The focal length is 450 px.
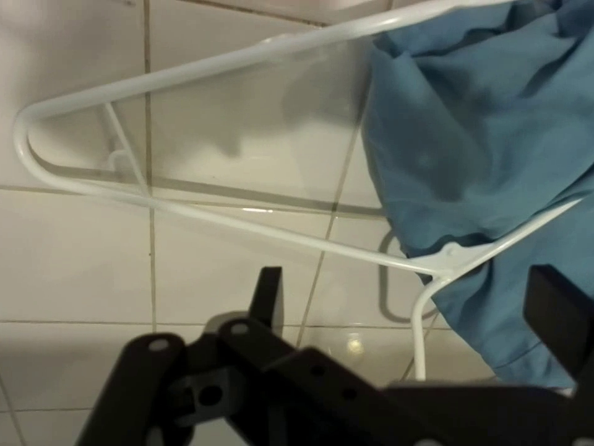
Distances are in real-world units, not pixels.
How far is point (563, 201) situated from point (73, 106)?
0.835 feet

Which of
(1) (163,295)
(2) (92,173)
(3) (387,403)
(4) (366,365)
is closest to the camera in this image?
(3) (387,403)

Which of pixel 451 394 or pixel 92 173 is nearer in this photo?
pixel 451 394

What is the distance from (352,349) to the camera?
1.275 ft

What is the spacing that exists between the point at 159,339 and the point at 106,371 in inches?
12.13

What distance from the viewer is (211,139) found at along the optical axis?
0.837 feet

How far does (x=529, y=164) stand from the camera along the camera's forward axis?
0.684 ft

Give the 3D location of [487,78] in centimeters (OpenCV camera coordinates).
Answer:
(8.5, -6.4, 19.8)

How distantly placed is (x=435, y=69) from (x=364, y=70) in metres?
0.050

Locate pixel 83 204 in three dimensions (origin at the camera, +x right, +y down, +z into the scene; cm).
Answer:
(-12.5, -1.1, 27.4)

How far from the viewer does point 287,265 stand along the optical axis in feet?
1.050

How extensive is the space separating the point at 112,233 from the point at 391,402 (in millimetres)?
248

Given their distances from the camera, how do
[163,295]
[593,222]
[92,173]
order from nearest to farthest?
[593,222]
[92,173]
[163,295]

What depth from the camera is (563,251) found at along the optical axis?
240mm

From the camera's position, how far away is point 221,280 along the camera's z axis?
323mm

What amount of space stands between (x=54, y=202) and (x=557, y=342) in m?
0.264

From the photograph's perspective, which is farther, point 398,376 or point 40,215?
point 398,376

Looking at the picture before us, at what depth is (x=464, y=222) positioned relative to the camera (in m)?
0.233

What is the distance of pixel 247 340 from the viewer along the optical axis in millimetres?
111

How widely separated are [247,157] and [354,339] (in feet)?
0.637

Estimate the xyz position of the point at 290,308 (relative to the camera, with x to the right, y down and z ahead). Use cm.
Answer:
(-0.5, 6.5, 34.8)

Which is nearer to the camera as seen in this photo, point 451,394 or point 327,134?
point 451,394

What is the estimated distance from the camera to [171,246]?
0.983 ft
